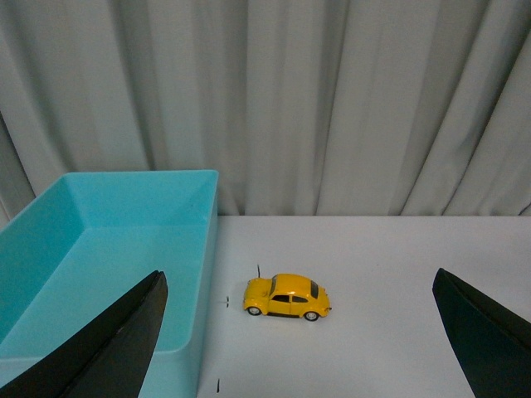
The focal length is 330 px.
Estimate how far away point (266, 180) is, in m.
0.551
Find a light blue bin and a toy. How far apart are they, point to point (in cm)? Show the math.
Light blue bin: pixel (100, 230), depth ≈ 54.4 cm
Toy: pixel (288, 294), depth ≈ 38.9 cm
Gap across the image ≈ 30.5 cm
Depth gap = 54.4 - 38.9 = 15.5 cm
Straight-line distance = sqrt(gap across the image^2 + depth gap^2) = sqrt(30.5^2 + 15.5^2) = 34.2 cm
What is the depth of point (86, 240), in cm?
52.1
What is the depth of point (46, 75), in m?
0.455
